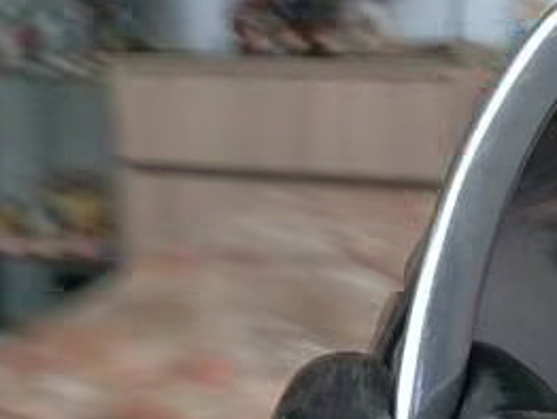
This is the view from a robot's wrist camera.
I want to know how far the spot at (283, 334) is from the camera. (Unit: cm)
66.5

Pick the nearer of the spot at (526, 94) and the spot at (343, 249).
spot at (526, 94)

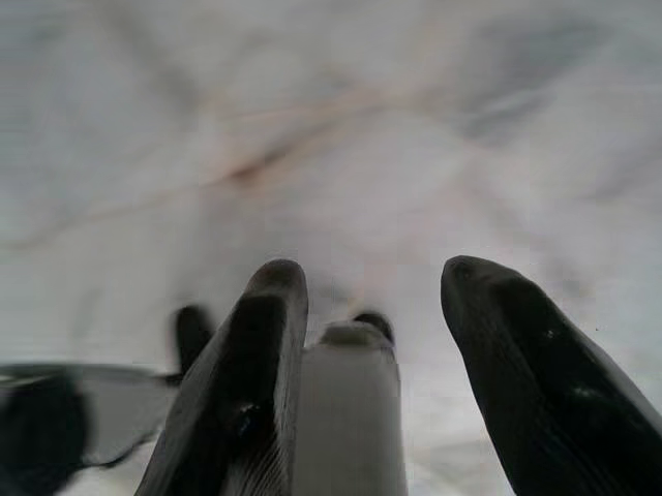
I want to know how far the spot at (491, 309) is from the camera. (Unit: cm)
7.4

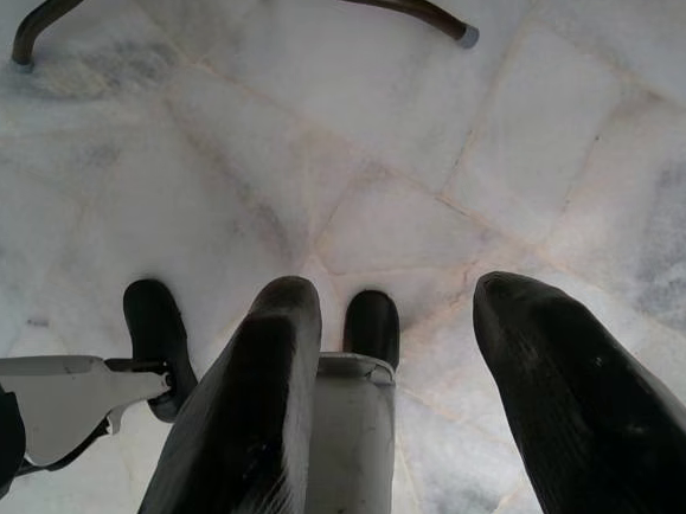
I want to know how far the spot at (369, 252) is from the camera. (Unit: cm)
64.0

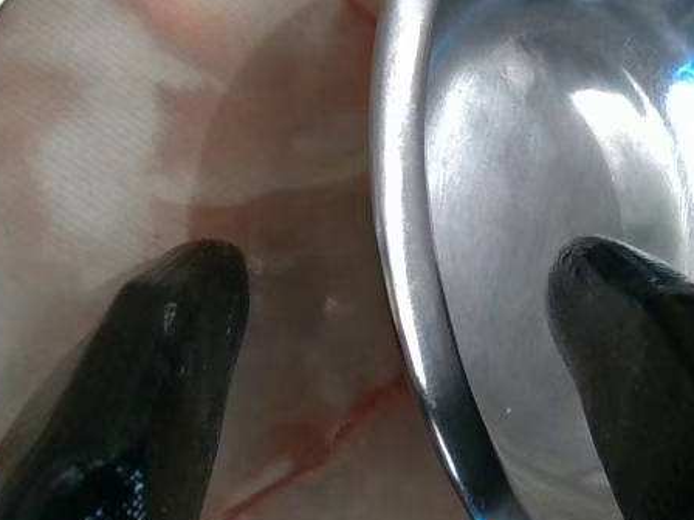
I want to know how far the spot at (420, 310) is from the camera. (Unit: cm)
7.9

